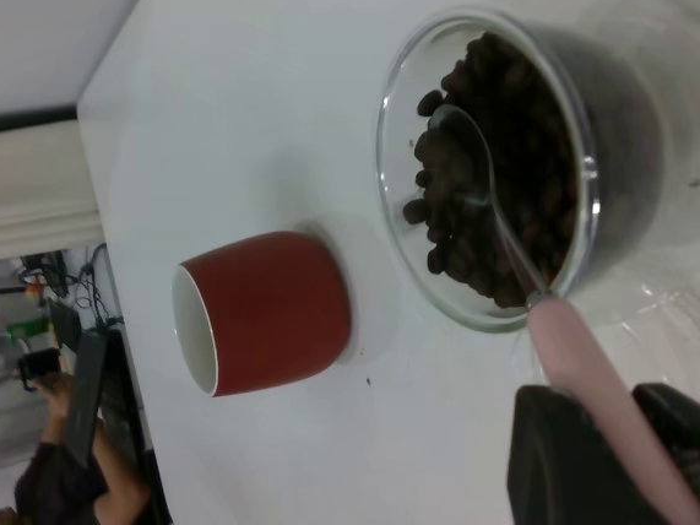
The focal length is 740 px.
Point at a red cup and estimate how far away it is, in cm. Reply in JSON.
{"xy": [262, 313], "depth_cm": 41.0}
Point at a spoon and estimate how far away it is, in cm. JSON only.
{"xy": [668, 493], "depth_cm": 11.2}
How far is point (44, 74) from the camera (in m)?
0.840
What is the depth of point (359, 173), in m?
0.406
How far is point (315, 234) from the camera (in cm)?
46.6
